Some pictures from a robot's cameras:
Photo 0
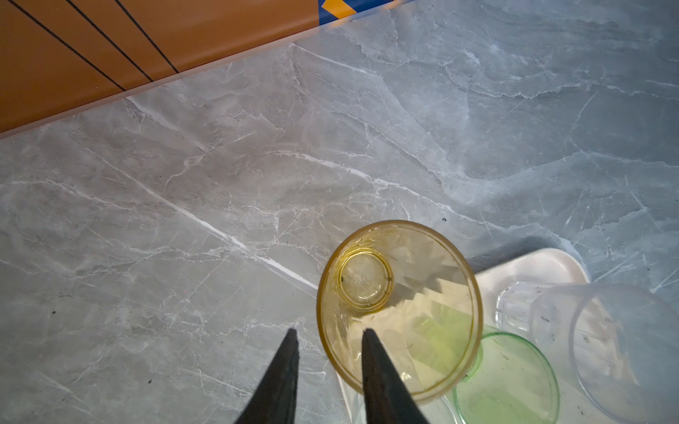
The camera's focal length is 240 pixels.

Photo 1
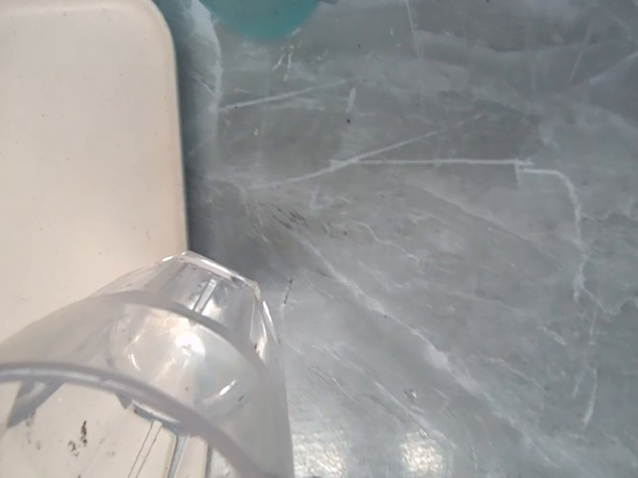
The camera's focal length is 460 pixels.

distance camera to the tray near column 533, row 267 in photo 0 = 25 centimeters.
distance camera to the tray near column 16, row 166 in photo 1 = 22 centimeters.
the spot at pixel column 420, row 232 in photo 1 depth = 23 centimeters.
